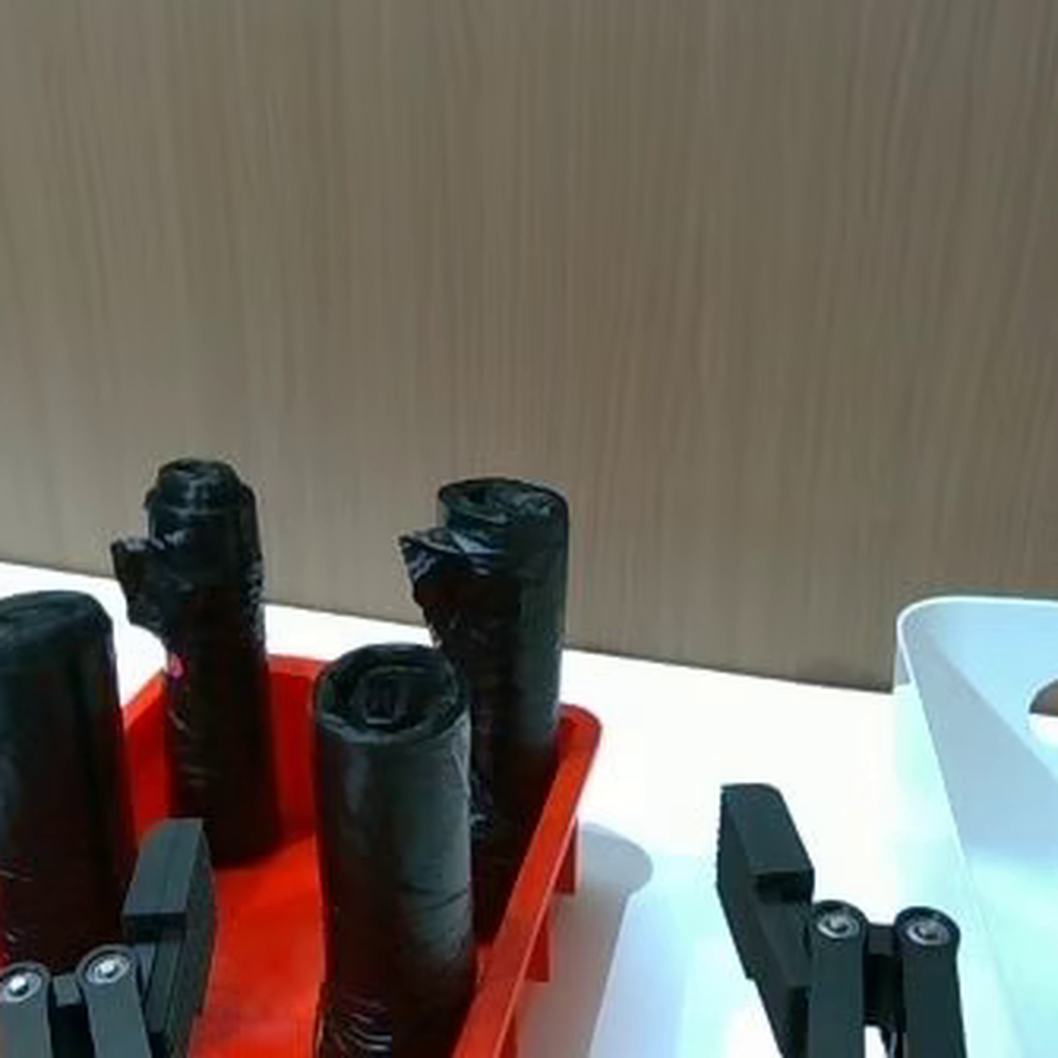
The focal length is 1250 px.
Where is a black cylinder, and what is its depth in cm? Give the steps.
Location: (390, 702)
Edges: (323, 881), (468, 881)
Span in the image = 468 - 323 = 145 px
Real span ~ 3.8 cm
Distance from the camera = focal length * real span / span in the image = 1250 * 3.8 / 145 = 32.8 cm
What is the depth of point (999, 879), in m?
0.477
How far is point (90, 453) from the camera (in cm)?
70.9
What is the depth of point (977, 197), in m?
0.521
